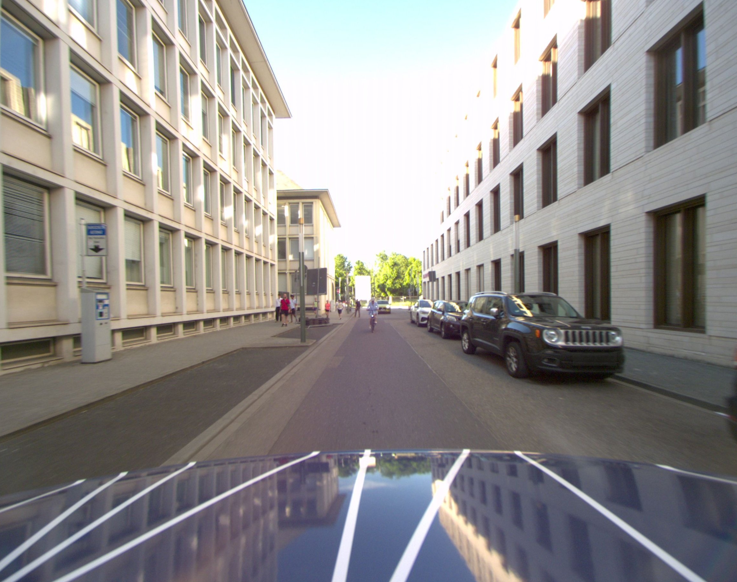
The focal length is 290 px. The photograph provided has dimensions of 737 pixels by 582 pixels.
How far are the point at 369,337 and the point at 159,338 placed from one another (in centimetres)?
767

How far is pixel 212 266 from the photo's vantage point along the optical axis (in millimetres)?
12823

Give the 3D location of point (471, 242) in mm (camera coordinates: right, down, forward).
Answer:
(7195, -3316, 20432)

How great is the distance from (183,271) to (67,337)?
4.45m

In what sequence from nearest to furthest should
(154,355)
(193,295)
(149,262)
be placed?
(154,355) < (149,262) < (193,295)

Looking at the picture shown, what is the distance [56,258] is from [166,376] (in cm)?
354

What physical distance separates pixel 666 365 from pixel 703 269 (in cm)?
234

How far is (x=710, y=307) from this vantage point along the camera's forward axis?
6047 mm

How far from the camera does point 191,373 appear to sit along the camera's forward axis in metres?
6.52

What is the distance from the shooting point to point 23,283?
593 cm

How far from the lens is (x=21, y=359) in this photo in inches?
228

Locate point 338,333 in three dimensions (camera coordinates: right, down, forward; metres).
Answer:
(-1.58, 2.25, 15.22)

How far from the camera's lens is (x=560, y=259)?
10.9m

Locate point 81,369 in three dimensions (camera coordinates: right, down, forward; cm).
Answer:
(-619, 171, 622)

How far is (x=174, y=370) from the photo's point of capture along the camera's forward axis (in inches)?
260

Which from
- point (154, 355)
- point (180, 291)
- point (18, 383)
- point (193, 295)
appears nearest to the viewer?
point (18, 383)

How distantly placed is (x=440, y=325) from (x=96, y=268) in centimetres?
1088

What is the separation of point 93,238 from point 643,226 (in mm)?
13190

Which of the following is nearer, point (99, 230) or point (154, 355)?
point (99, 230)

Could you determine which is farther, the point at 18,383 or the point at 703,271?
the point at 703,271

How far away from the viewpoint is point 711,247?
608 centimetres

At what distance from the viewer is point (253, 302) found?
16752mm
